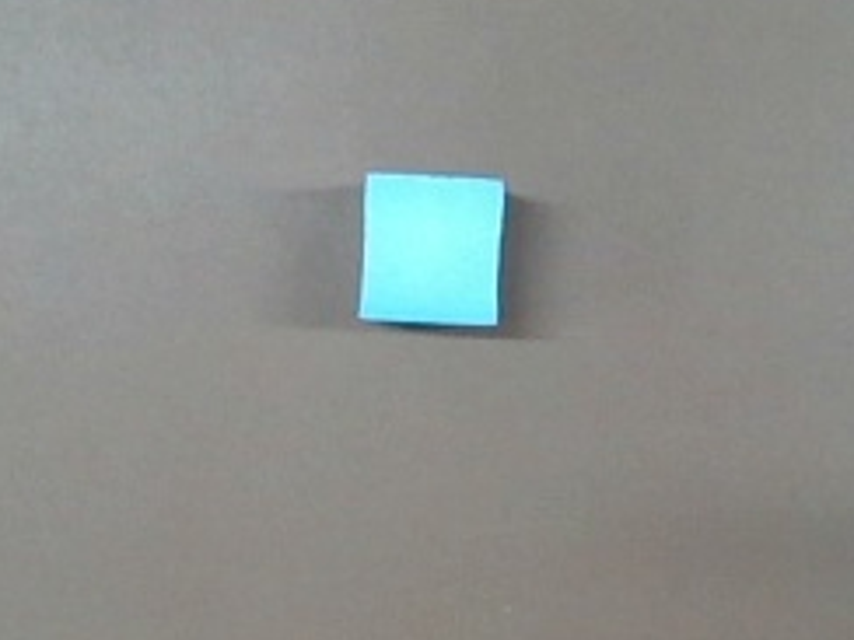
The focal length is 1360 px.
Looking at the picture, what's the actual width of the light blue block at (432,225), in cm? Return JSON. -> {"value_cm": 5.6}
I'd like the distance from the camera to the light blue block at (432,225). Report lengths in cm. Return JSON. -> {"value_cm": 57.2}
